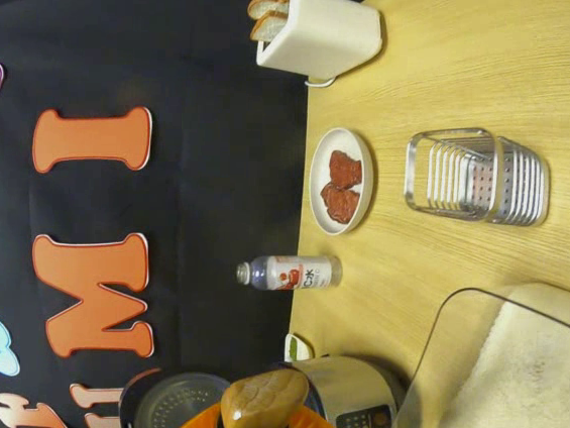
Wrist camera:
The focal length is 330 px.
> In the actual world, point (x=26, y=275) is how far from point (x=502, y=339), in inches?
36.4 in
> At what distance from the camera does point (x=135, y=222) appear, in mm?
695 mm
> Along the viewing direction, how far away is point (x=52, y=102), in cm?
58.5 cm
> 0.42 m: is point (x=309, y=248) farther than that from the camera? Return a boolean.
True
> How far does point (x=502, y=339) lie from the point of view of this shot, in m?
0.203 m
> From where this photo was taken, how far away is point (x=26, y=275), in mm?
600 mm
